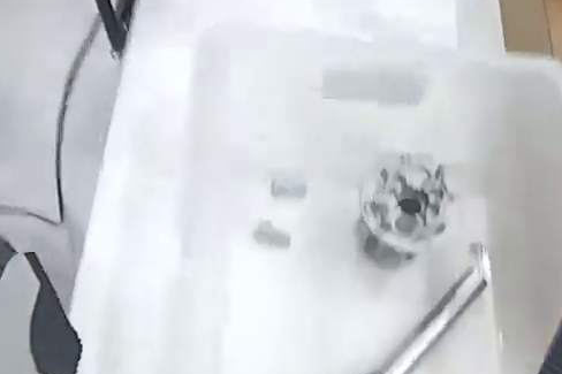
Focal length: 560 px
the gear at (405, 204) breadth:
4.7 centimetres
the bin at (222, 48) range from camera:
30.8 centimetres
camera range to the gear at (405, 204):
30.5 centimetres
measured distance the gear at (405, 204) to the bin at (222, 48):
13.2 centimetres
